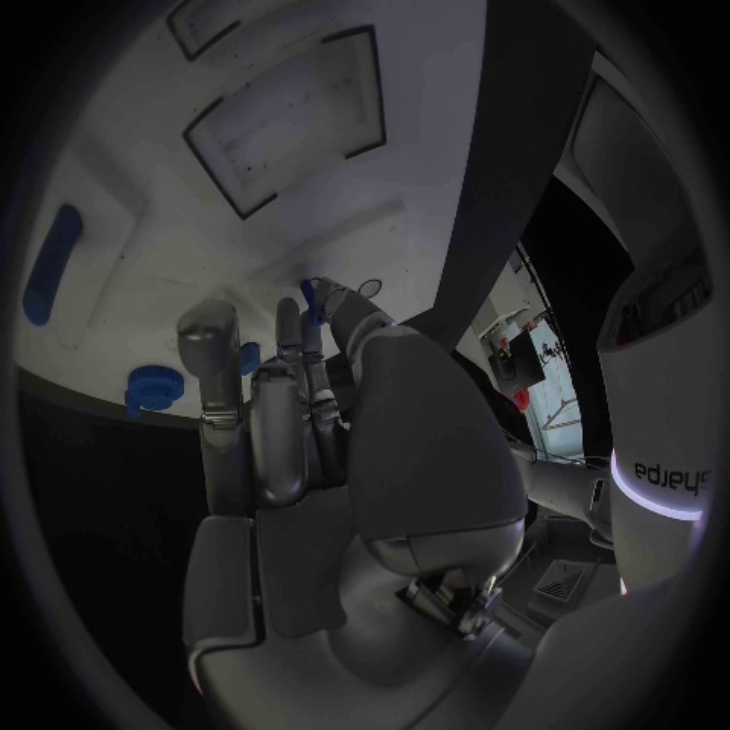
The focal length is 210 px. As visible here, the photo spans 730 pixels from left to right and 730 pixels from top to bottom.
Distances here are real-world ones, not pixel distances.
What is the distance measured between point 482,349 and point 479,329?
138mm

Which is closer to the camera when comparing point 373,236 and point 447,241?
point 373,236

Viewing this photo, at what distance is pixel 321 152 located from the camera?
2.52 inches

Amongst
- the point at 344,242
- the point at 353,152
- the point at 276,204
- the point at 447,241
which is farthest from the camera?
the point at 447,241

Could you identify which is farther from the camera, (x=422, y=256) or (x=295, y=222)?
(x=422, y=256)

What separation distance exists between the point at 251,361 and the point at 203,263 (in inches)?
3.27

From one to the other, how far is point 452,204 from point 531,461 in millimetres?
524

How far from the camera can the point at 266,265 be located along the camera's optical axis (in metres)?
0.119

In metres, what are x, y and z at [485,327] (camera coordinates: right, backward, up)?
(1.035, -1.486, 0.241)

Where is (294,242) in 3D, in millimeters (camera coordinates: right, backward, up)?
(-40, -114, 60)

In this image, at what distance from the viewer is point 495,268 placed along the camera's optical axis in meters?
0.236

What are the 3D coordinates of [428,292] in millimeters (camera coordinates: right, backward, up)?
(81, -230, 68)

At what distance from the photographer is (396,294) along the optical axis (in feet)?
0.648

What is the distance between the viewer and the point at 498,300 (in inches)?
53.76

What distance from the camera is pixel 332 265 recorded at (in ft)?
0.442

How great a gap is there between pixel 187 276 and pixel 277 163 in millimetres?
83

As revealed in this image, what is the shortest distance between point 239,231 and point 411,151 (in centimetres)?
10.1

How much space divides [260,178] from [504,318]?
71.93 inches

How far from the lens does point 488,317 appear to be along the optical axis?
56.46 inches

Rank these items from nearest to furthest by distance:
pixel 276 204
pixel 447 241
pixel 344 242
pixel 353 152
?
pixel 353 152
pixel 276 204
pixel 344 242
pixel 447 241

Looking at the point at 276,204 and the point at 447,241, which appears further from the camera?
the point at 447,241

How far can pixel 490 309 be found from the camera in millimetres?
1399

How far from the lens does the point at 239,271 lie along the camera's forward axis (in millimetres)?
113
